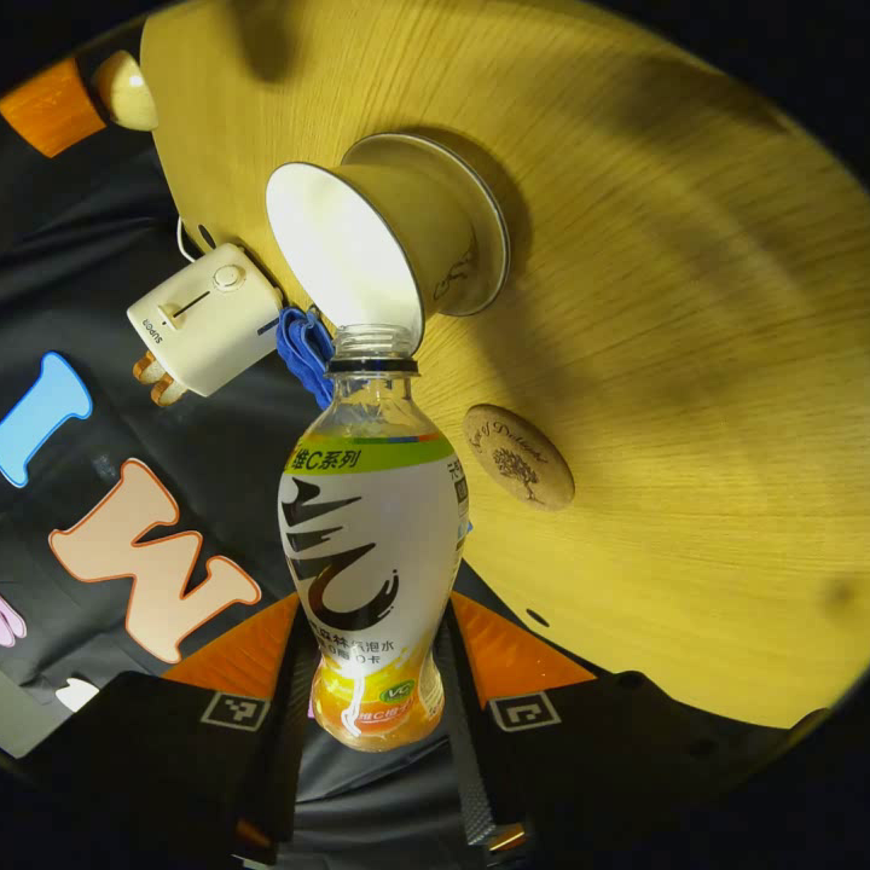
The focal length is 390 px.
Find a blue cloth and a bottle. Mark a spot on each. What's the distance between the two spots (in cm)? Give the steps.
Blue cloth: pixel (302, 334), depth ≈ 37.2 cm
Bottle: pixel (372, 485), depth ≈ 9.0 cm
Offset in the image plane ≈ 15.5 cm
Depth offset = 37.2 - 9.0 = 28.2 cm
Distance = sqrt(offset in the image plane^2 + depth offset^2) = sqrt(15.5^2 + 28.2^2) = 32.2 cm
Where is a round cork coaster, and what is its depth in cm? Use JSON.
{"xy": [517, 454], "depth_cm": 21.0}
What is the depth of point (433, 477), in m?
0.095
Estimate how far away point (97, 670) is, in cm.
55.7
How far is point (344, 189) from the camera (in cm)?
7.7
